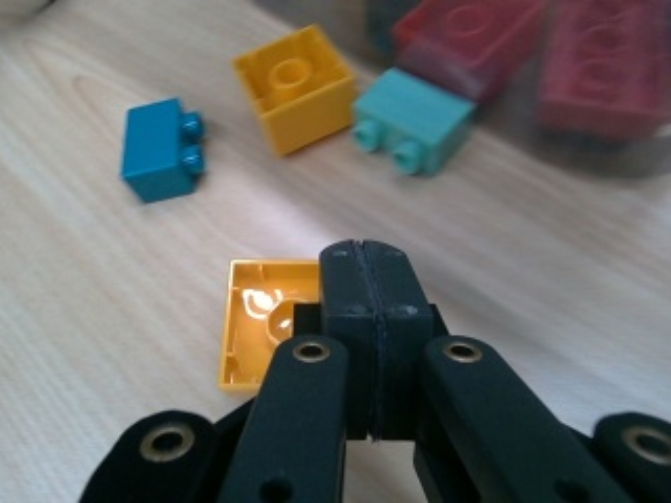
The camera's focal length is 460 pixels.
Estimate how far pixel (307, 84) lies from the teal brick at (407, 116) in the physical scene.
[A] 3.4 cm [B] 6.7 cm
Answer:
A
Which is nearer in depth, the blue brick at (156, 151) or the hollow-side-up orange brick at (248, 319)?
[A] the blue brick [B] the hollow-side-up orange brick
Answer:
B
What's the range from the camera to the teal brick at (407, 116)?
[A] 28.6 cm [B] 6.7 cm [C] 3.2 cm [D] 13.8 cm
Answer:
D
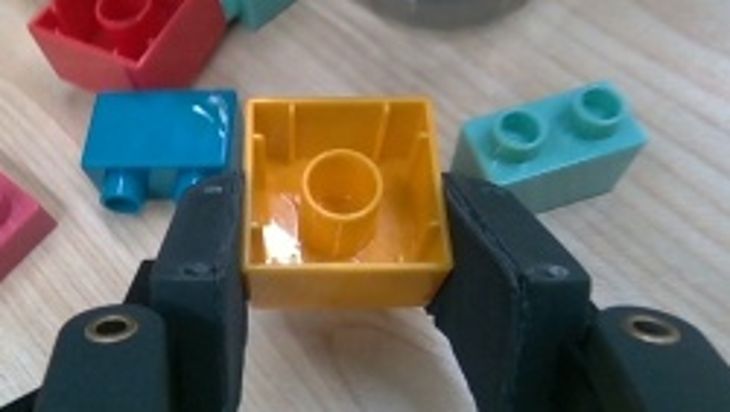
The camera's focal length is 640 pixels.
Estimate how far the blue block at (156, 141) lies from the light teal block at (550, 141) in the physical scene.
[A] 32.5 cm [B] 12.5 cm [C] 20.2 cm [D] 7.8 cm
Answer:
D
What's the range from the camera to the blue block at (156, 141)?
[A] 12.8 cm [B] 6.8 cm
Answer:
A
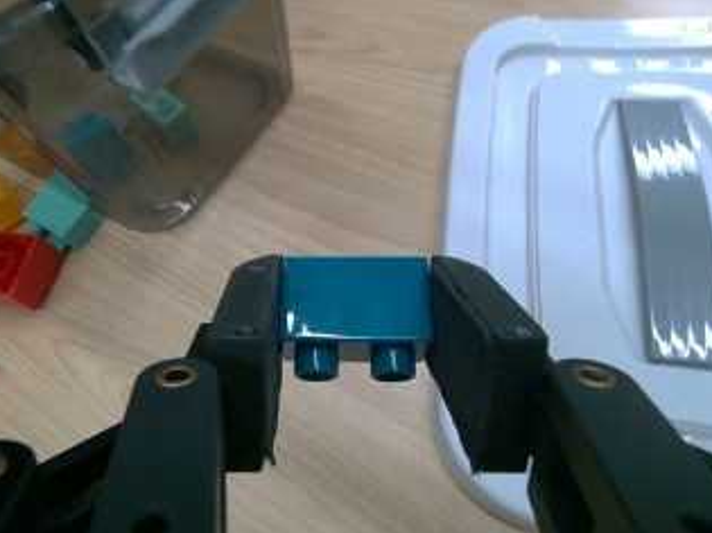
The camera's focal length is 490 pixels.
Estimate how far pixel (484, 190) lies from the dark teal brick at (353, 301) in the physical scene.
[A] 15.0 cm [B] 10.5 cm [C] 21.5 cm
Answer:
A
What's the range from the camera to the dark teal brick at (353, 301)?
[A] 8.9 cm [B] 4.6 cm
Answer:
A
